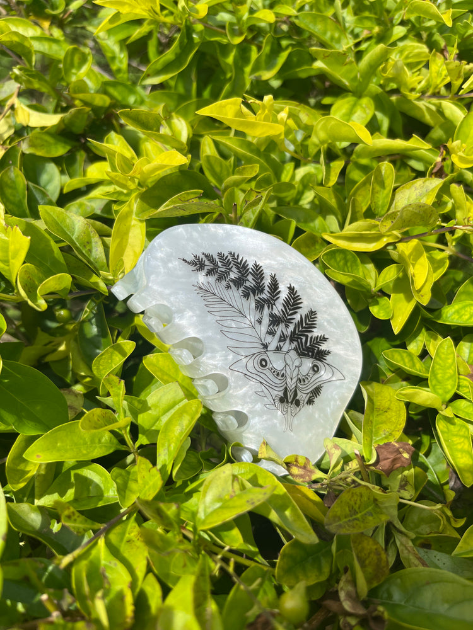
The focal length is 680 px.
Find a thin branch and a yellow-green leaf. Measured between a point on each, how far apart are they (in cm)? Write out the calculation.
Thin branch: pixel (95, 537), depth ≈ 22.2 cm
Yellow-green leaf: pixel (241, 118), depth ≈ 28.2 cm
Gap across the image ≈ 16.2 cm
Depth gap = 28.2 - 22.2 = 6.0 cm
Total distance = √(gap across the image² + depth gap²) = √(16.2² + 6.0²) = 17.3 cm
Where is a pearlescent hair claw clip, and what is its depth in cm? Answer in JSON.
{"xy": [250, 332], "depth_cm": 25.8}
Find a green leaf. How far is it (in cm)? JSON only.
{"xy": [72, 444], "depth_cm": 24.8}
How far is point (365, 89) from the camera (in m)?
0.33
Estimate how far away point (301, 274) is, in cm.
26.1
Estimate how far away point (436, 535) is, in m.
0.26
